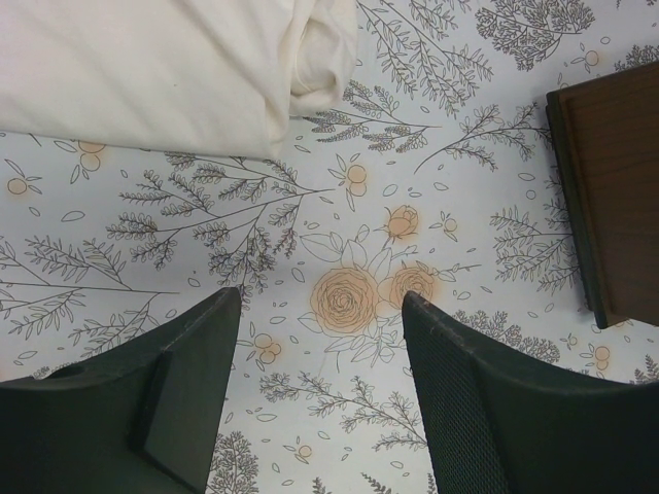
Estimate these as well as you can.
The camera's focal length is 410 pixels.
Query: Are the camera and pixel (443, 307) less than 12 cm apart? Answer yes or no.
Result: No
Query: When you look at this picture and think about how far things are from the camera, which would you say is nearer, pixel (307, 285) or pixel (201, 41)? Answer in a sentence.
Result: Pixel (201, 41) is nearer.
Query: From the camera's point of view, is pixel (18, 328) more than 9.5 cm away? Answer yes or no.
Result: Yes
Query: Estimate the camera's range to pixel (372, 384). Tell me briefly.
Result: Maybe 24.0 cm.
